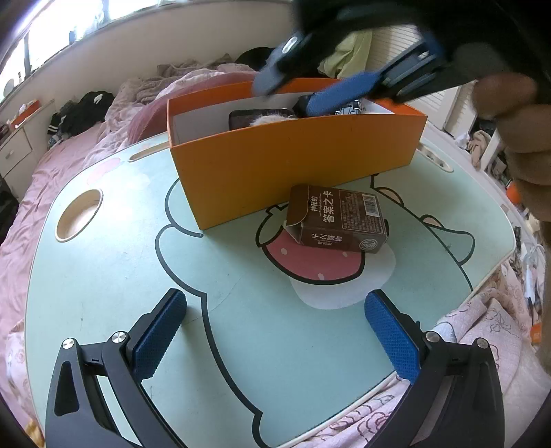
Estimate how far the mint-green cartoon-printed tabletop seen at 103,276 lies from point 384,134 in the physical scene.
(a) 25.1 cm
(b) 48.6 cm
a
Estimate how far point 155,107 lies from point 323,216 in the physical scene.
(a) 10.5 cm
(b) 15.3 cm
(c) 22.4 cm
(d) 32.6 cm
d
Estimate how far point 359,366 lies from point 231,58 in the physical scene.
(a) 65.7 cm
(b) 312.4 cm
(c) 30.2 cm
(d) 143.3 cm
d
